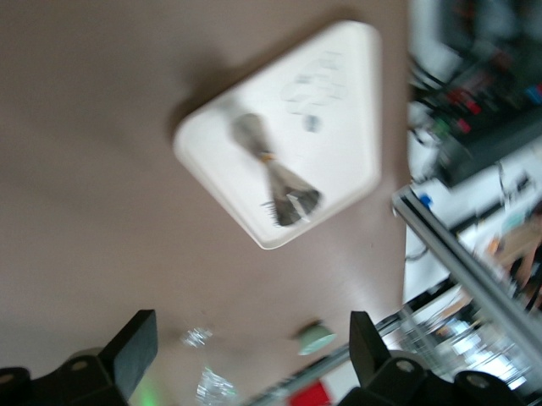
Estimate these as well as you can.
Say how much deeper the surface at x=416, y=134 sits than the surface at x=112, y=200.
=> 17 centimeters
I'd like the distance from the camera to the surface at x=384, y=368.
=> 10 centimeters
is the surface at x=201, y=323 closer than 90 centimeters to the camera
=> yes
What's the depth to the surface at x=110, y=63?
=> 24 centimeters
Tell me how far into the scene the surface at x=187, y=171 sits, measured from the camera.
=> 35 centimeters
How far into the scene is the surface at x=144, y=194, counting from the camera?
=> 35 centimeters
